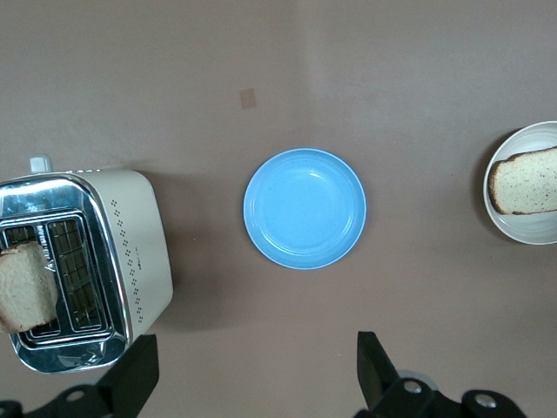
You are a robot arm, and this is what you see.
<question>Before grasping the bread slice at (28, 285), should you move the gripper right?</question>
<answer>no</answer>
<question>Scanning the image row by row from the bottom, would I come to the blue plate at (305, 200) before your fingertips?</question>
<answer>no</answer>
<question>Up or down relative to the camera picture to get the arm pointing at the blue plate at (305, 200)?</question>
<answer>up</answer>
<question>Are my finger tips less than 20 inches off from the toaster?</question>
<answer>yes</answer>
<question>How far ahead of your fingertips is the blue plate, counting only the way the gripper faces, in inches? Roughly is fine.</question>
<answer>16 inches</answer>
